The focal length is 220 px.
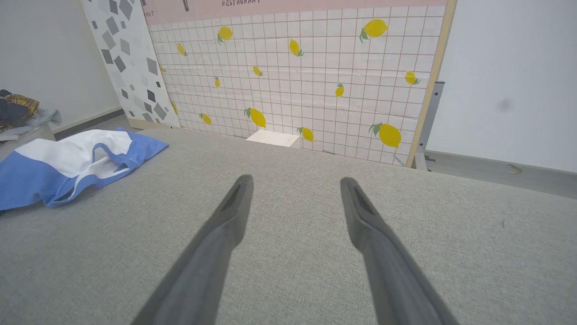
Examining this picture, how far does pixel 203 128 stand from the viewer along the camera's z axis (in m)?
1.257

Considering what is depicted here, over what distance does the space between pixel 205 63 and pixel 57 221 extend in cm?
91.4

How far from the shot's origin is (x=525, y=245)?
0.237 m

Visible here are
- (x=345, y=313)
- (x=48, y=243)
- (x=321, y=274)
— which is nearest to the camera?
(x=345, y=313)

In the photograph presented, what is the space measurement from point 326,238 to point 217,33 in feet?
3.237

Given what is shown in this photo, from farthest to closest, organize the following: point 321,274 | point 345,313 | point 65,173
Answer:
1. point 65,173
2. point 321,274
3. point 345,313

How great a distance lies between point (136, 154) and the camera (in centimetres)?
42.8

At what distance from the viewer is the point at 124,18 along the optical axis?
109.7 centimetres

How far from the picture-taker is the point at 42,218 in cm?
31.2

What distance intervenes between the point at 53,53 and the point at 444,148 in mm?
2429

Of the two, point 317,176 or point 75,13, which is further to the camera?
point 75,13

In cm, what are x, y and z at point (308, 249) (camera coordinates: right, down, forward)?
(2.2, 9.6, 24.2)

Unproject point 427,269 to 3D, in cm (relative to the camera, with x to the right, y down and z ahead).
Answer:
(13.8, 10.7, 21.7)

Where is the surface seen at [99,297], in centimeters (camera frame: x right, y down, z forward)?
(-18.9, 13.6, 21.2)

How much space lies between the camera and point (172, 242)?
0.262 m

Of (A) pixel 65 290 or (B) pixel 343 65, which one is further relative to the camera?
(B) pixel 343 65

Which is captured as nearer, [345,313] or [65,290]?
[345,313]

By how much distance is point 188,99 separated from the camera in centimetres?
120.5

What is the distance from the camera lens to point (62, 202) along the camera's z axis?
12.77 inches

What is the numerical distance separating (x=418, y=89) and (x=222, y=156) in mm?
671

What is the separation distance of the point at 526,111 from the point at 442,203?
836 millimetres

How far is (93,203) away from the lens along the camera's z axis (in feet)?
1.084

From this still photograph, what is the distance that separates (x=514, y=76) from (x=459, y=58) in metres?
0.190
